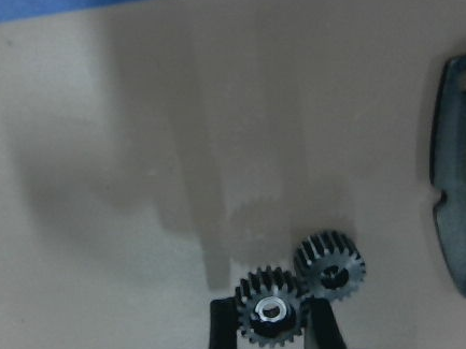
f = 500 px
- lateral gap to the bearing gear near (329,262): Right 1.8 centimeters
